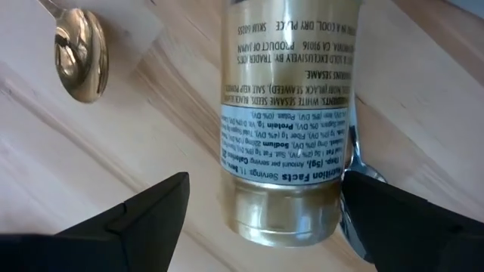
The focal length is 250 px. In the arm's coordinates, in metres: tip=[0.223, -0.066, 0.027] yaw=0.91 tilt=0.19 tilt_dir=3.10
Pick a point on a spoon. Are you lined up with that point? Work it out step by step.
Spoon: at (79, 41)
Going straight down, the gripper lands at: (266, 180)
Gap right in the picture ≈ -0.101 m
Gap up in the picture ≈ 0.066 m
Picture right, in the arm's axes = (cos(yaw), sin(yaw)) = (cos(0.91), sin(0.91)) = (0.614, 0.790)
Picture up, in the arm's axes = (-sin(yaw), cos(yaw)) = (-0.790, 0.614)
Move = gap right × picture right + gap up × picture up = -0.101 × (0.614, 0.790) + 0.066 × (-0.790, 0.614) = (-0.114, -0.039) m
New position = tip + move = (0.223, -0.066) + (-0.114, -0.039) = (0.109, -0.105) m
Length of the move = √((-0.114)² + (-0.039)²) = 0.120 m
Lined up (within 0.02 m)? 0.120 ≥ 0.02, so no
